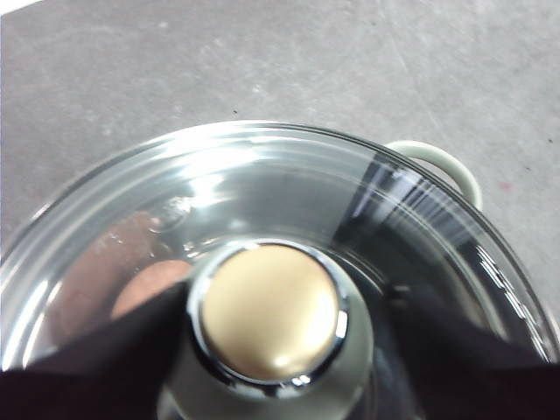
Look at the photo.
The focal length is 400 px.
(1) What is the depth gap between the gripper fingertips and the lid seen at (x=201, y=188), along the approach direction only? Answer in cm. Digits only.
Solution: 9.5
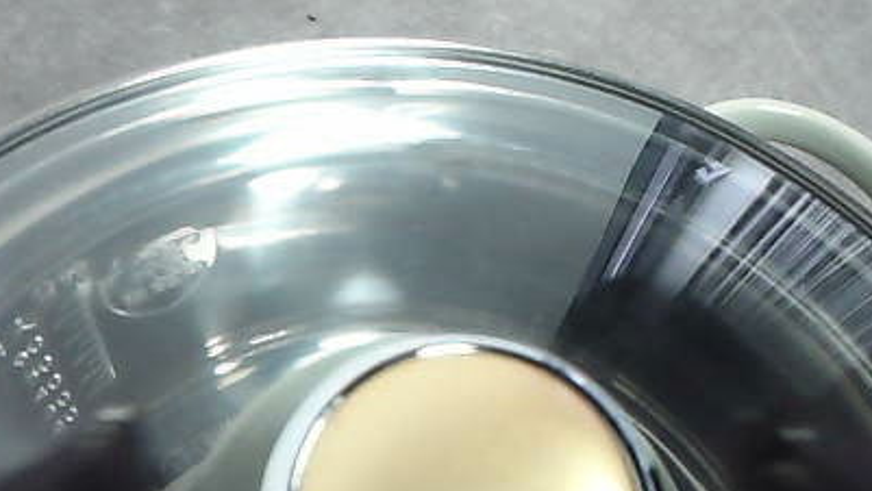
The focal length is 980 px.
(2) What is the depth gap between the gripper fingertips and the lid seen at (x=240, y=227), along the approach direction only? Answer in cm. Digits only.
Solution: 8.2
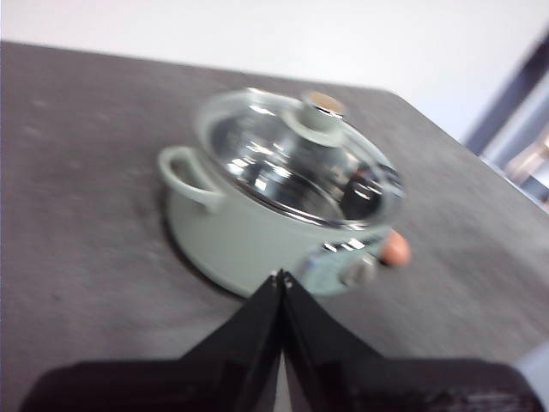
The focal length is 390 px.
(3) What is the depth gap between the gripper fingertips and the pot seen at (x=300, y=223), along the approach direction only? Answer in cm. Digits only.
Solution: 18.7
